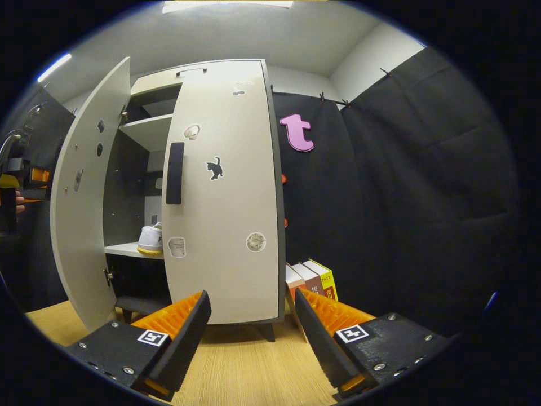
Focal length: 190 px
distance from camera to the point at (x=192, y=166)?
379 mm
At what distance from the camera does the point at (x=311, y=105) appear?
1055 mm
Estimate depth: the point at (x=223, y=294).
360 mm
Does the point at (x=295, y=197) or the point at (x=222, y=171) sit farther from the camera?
the point at (x=295, y=197)
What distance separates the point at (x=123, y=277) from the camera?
402 mm
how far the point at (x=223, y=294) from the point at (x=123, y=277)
389 mm
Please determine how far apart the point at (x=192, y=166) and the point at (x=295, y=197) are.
610 mm
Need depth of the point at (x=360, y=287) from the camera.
856 mm
